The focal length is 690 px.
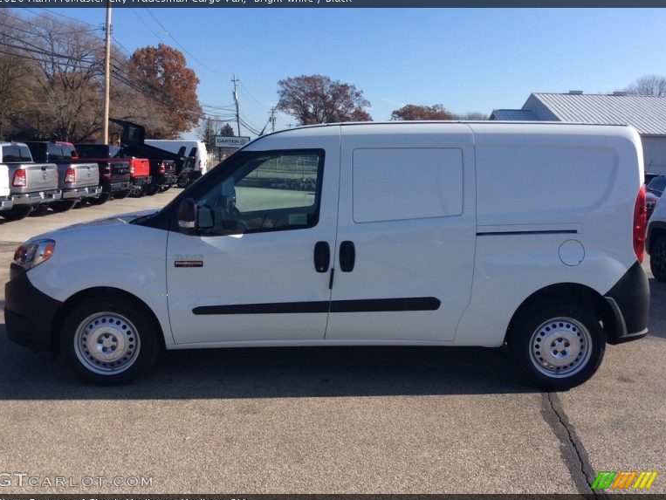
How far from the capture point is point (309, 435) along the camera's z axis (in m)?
4.48

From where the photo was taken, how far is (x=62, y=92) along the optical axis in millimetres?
44307

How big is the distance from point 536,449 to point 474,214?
1779 millimetres

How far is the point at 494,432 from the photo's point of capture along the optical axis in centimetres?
458

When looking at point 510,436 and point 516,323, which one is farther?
point 516,323

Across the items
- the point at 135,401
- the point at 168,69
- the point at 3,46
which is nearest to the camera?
the point at 135,401

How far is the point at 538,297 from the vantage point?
5.37 metres

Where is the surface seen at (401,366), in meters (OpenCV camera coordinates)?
(0.60, 1.01, 5.99)

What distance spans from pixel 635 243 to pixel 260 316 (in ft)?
9.60

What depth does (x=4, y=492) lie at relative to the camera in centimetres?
369

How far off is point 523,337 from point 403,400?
3.46 feet

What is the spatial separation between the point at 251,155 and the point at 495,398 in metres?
2.63

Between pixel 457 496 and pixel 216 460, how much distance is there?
1.43 m

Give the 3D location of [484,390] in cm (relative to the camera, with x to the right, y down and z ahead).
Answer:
(120, 111, 540)

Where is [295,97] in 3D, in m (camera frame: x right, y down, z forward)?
(-1.78, -7.24, 32.50)

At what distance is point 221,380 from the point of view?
5557 millimetres

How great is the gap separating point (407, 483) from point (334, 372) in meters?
2.01

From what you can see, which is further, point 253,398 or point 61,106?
point 61,106

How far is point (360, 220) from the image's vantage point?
5.17m

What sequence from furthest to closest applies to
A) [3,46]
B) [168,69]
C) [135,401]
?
[168,69]
[3,46]
[135,401]

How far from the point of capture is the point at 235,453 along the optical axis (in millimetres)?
4221

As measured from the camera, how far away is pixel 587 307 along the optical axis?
5.42 m

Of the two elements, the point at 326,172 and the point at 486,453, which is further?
the point at 326,172
